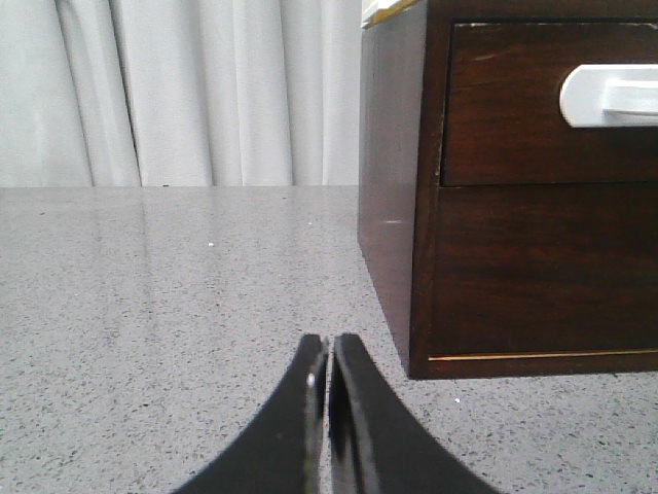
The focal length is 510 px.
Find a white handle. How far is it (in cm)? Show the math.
Pixel: (611, 95)
Edge pixels: (608, 65), (608, 126)
Size in the image = 126 - 65 = 61 px
Actual size ~ 2.9 cm
Distance = focal length * actual size / size in the image = 510 * 2.9 / 61 = 24.2 cm
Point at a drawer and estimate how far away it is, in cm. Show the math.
Pixel: (508, 134)
Edge pixels: (548, 23), (550, 183)
Size in the image = sqrt((550 - 548)**2 + (183 - 23)**2) = 160 px
Actual size ~ 7.8 cm
Distance = focal length * actual size / size in the image = 510 * 7.8 / 160 = 24.9 cm
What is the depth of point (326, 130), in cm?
74.8
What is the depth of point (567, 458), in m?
0.241
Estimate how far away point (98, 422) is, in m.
0.267
